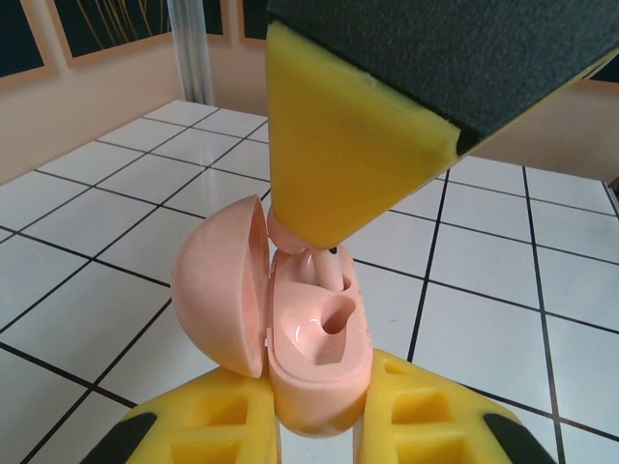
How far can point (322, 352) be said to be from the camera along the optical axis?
0.075m

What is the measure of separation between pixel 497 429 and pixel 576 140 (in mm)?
646

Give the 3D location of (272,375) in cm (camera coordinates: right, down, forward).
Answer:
(-0.6, 2.6, 6.9)

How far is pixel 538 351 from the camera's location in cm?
29.7

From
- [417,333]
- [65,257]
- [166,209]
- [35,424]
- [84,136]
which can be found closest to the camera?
[35,424]

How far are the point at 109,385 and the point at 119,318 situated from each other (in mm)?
60

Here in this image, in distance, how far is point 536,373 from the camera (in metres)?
0.282

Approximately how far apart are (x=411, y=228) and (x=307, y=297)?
35.5 centimetres

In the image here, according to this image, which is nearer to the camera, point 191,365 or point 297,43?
point 297,43

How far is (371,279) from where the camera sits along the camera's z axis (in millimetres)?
354

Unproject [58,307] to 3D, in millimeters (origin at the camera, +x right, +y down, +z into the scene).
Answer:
(-207, 61, 314)

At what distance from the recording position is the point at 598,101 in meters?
0.527

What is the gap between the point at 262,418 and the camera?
0.206 feet

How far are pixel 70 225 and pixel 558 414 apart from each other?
46.4cm

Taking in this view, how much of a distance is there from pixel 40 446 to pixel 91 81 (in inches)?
19.11

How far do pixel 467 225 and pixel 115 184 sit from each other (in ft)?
1.379

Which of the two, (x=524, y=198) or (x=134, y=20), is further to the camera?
(x=134, y=20)

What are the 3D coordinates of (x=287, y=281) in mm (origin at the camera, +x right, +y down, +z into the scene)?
(-4, 11, 85)

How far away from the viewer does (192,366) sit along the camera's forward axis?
0.277m

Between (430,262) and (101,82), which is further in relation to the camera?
(101,82)

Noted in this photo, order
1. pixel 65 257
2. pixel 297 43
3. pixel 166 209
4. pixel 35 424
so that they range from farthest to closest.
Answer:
1. pixel 166 209
2. pixel 65 257
3. pixel 35 424
4. pixel 297 43

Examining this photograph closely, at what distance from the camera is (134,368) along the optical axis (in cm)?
27.4

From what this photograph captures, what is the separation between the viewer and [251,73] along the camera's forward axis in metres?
0.693
